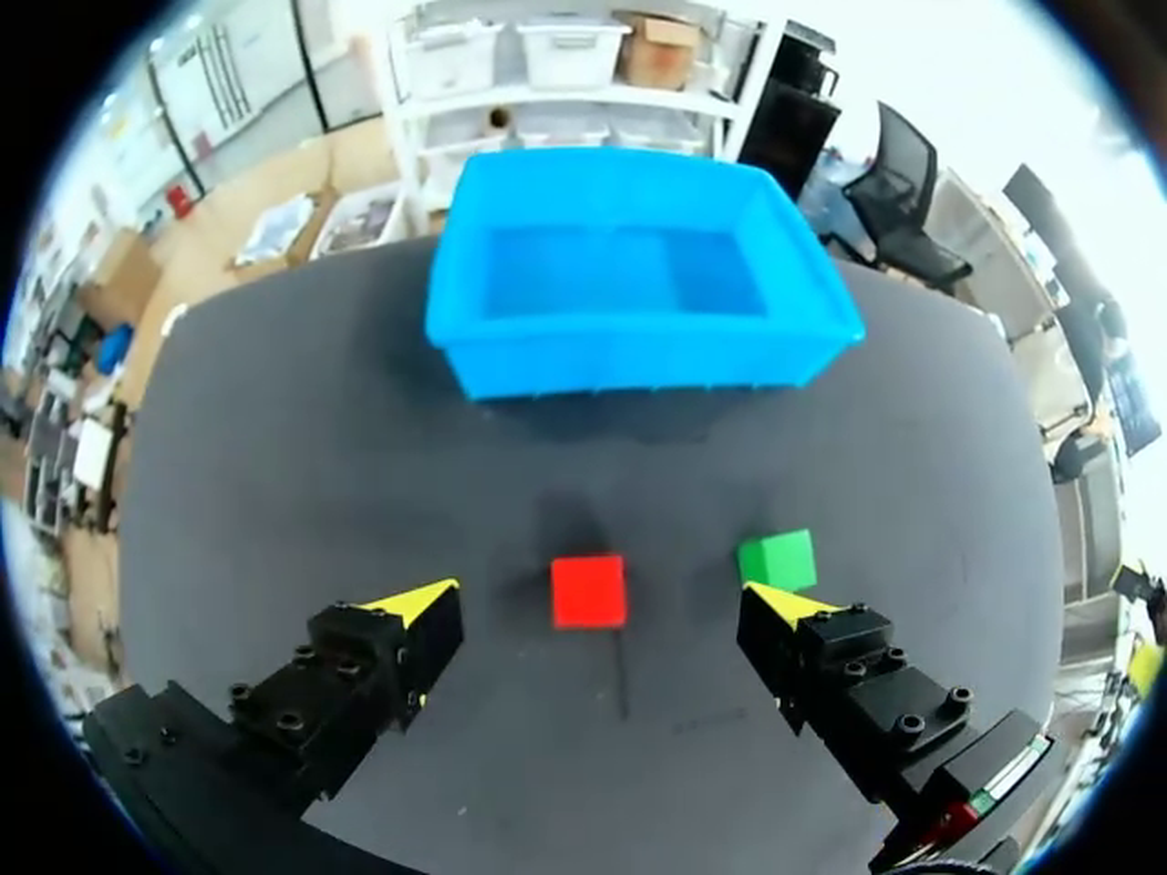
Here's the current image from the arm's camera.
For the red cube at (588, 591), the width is 32 mm.
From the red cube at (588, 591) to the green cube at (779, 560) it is 95 mm.
